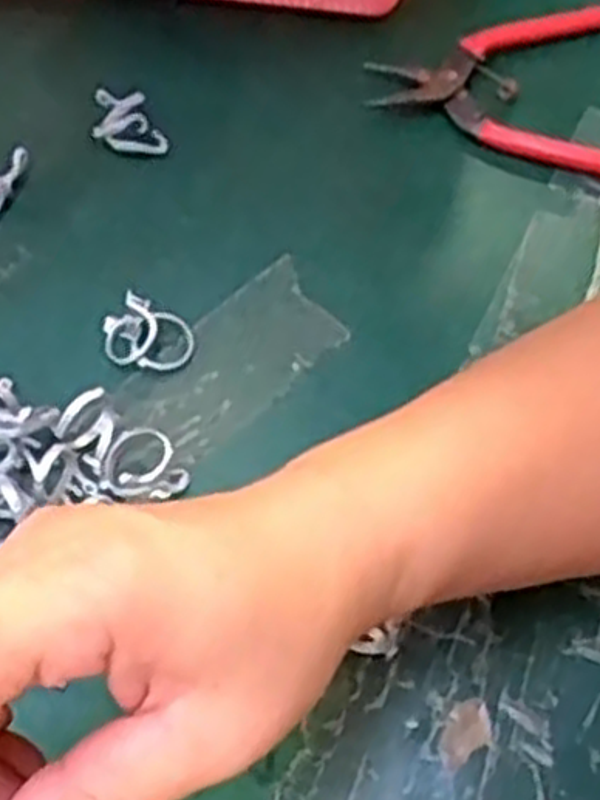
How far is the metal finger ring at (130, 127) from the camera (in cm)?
40.1
